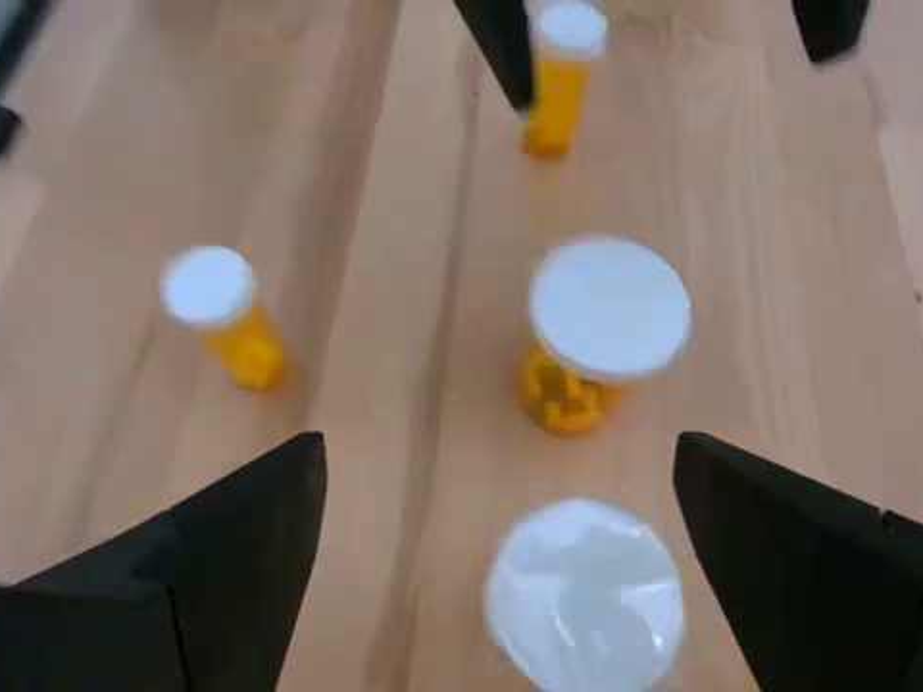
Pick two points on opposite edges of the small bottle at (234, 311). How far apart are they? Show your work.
True size ≈ 2.3 cm
Edges: (204, 341), (257, 290)
Size in the image = √((257 - 204)² + (341 - 290)²) = 74 px
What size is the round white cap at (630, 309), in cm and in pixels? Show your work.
True size ≈ 4.5 cm
Edges: (529, 309), (689, 309)
Size in the image = 689 - 529 = 160 px
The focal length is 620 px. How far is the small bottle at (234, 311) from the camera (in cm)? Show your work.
Distance = focal length × true size / size in the image = 620 × 2.3 / 74 = 19.3 cm
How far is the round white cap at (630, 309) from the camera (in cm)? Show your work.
Distance = focal length × true size / size in the image = 620 × 4.5 / 160 = 17.4 cm
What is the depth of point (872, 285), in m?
0.25
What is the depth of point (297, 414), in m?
0.23
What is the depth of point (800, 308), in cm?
25.0
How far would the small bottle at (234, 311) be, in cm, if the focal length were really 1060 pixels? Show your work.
Distance = focal length × true size / size in the image = 1060 × 2.3 / 74 = 32.9 cm
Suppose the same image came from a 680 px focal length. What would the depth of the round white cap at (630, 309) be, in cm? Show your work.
Distance = focal length × true size / size in the image = 680 × 4.5 / 160 = 19.1 cm
